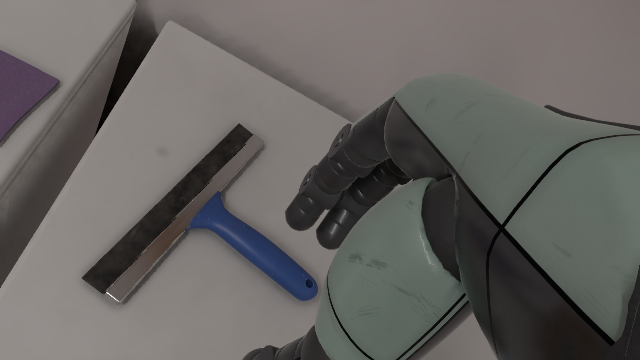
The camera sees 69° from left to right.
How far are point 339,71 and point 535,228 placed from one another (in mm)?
622

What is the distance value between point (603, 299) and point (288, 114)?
586 mm

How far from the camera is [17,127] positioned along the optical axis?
427mm

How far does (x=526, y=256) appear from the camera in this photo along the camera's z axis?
0.211ft

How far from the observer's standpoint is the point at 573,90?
637 millimetres

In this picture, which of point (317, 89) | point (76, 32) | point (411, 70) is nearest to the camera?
point (76, 32)

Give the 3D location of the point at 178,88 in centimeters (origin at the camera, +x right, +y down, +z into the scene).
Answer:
(-16.6, -10.8, 54.9)

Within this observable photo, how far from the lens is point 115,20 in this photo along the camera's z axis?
21.68 inches

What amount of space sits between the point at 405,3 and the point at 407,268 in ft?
1.793

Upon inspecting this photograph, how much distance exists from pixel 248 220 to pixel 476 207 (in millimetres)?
447

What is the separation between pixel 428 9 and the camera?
57.6 cm

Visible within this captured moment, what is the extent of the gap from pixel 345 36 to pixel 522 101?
55.0cm

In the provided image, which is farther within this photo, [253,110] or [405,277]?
[253,110]

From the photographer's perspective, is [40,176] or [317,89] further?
[317,89]

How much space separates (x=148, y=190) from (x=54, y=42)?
7.54 inches

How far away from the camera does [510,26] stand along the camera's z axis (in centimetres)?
57.8

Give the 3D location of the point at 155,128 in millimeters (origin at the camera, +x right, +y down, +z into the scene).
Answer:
(-178, -56, 505)

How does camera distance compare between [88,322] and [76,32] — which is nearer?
[88,322]

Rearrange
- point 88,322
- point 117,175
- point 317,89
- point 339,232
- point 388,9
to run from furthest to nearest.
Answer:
1. point 317,89
2. point 388,9
3. point 117,175
4. point 88,322
5. point 339,232

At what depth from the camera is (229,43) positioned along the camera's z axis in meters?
0.655

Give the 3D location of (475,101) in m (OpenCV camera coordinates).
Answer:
(0.034, -0.017, 0.101)

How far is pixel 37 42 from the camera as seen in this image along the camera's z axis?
481 millimetres

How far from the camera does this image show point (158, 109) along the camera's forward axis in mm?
519
